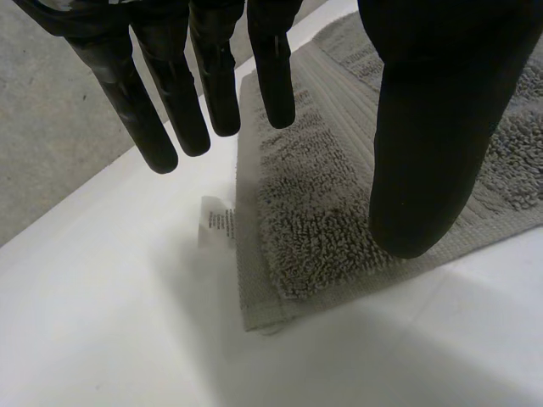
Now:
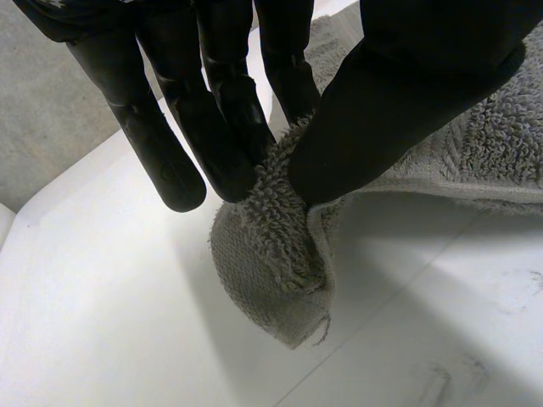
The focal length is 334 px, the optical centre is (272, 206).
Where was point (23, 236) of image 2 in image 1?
out of view
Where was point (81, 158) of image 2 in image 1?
[5, 243]
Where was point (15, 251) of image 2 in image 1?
out of view
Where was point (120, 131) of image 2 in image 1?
[52, 209]
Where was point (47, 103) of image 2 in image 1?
out of view
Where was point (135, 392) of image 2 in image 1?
out of view
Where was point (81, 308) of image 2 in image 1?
out of view
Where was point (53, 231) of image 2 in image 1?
out of view
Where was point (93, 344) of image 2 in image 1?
out of view
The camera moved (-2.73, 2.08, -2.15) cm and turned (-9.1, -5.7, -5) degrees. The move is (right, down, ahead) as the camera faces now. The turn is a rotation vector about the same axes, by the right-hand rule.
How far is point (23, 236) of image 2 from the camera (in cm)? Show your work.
Match in image 1: out of view, so can't triangulate
Depth by eye: about 39.5 cm
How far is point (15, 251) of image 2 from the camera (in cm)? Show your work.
Match in image 1: out of view, so can't triangulate
Depth by eye: about 36.9 cm
